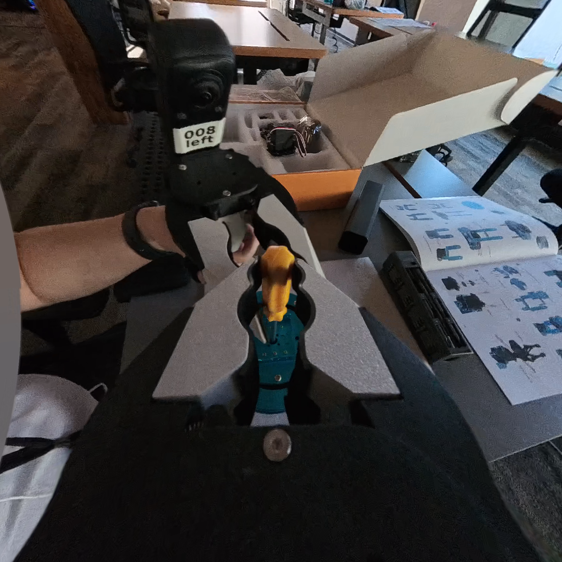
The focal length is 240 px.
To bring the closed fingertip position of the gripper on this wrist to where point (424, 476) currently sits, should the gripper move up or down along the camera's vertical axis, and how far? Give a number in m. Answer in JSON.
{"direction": "down", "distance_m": 0.051}

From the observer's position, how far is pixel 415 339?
32.5 cm

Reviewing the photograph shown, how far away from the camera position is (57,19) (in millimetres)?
1611

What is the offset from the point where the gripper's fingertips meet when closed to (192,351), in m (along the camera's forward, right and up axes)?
(-0.077, -0.027, -0.036)

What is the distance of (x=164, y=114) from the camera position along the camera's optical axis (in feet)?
0.510

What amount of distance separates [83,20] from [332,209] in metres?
1.743

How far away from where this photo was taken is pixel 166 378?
68 millimetres

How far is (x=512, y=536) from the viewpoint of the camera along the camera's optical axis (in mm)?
42

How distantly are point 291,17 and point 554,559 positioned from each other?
6.553 m

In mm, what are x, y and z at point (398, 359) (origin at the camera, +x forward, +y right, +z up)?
(73, 36, -24)

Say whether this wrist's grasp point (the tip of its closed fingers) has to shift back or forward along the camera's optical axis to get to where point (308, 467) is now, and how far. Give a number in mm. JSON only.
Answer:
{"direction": "back", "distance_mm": 106}

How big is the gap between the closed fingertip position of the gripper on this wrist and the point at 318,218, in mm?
348

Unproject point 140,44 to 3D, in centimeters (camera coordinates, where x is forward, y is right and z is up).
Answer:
(241.5, -144.1, 242.4)

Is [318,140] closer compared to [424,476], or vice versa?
[424,476]

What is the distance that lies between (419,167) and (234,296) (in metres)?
0.736

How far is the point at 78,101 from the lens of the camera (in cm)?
239.4

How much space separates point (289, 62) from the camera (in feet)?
3.915

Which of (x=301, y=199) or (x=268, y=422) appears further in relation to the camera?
(x=301, y=199)

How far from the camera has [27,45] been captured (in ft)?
11.125

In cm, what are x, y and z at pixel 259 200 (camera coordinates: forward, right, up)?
(19.5, -1.8, 6.7)

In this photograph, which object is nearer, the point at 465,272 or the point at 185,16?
the point at 465,272

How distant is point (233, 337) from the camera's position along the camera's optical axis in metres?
0.081

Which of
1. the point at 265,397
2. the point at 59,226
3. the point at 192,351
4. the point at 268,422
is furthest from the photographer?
the point at 59,226

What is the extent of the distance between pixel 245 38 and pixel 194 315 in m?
1.604

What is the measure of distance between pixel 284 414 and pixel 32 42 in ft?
20.314

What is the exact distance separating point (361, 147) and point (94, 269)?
47.9 centimetres

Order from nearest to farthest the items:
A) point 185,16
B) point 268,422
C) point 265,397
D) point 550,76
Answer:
point 265,397 → point 268,422 → point 550,76 → point 185,16
